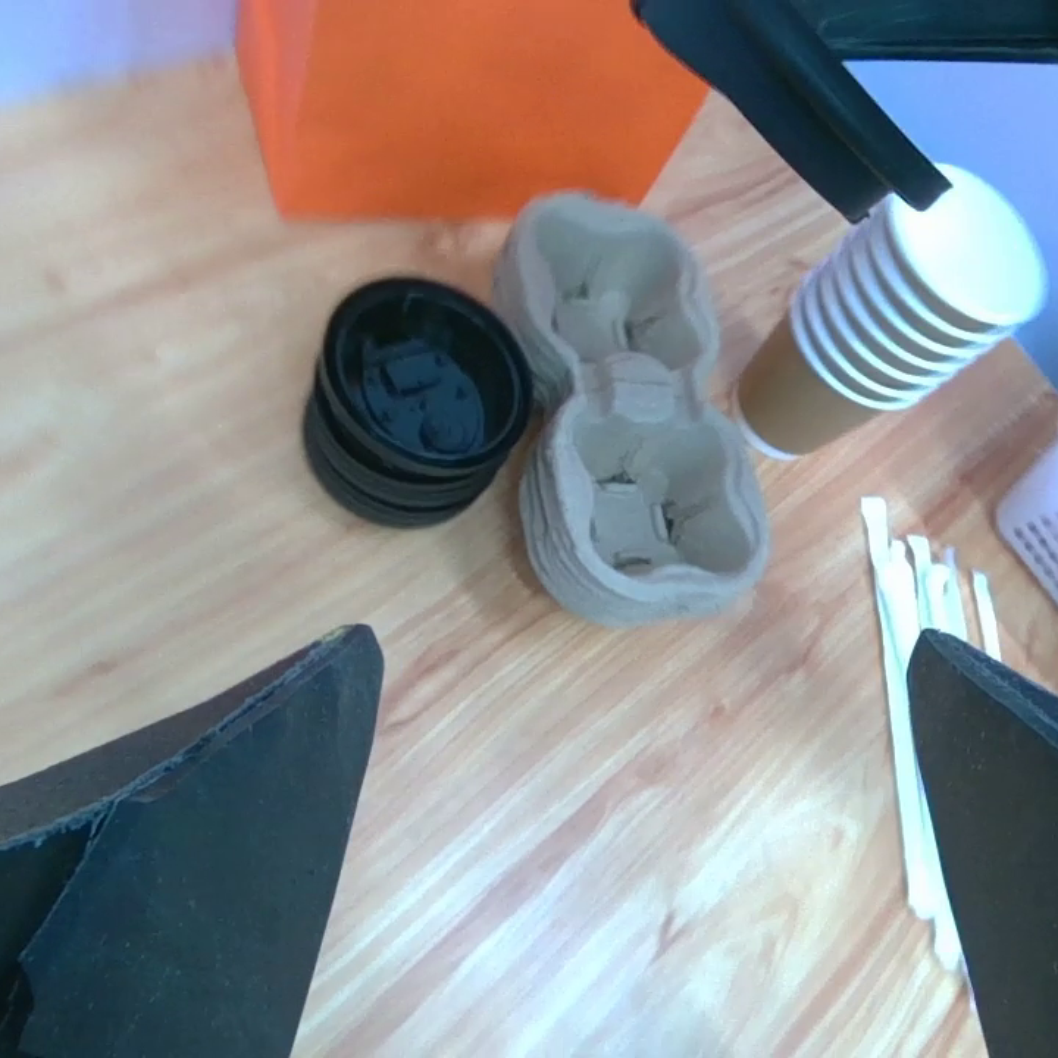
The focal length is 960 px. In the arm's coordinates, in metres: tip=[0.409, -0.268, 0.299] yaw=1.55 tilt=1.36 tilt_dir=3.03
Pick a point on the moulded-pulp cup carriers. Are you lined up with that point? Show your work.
Moulded-pulp cup carriers: at (634, 409)
Where the gripper would land, going straight down: (349, 877)
Offset right in the picture ≈ 0.087 m
Offset up in the picture ≈ 0.205 m
Picture right, in the arm's axes = (cos(yaw), sin(yaw)) = (cos(1.55), sin(1.55)) = (0.021, 1.000)
Picture up, in the arm's axes = (-sin(yaw), cos(yaw)) = (-1.000, 0.021)
Move = offset right · picture right + offset up · picture up = 0.087 · (0.021, 1.000) + 0.205 · (-1.000, 0.021) = (-0.203, 0.091) m
Goal = tip + move = (0.409, -0.268) + (-0.203, 0.091) = (0.206, -0.177) m
Distance to move = √((-0.203)² + 0.091²) = 0.222 m
Lined up (within 0.02 m)? 0.222 ≥ 0.02, so no
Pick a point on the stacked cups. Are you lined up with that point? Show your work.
Stacked cups: at (898, 309)
Where the gripper would land, going straight down: (349, 877)
Offset right in the picture ≈ 0.189 m
Offset up in the picture ≈ 0.246 m
Picture right, in the arm's axes = (cos(yaw), sin(yaw)) = (cos(1.55), sin(1.55)) = (0.021, 1.000)
Picture up, in the arm's axes = (-sin(yaw), cos(yaw)) = (-1.000, 0.021)
Move = offset right · picture right + offset up · picture up = 0.189 · (0.021, 1.000) + 0.246 · (-1.000, 0.021) = (-0.242, 0.194) m
Goal = tip + move = (0.409, -0.268) + (-0.242, 0.194) = (0.167, -0.074) m
Distance to move = √((-0.242)² + 0.194²) = 0.310 m
Lined up (within 0.02 m)? 0.310 ≥ 0.02, so no
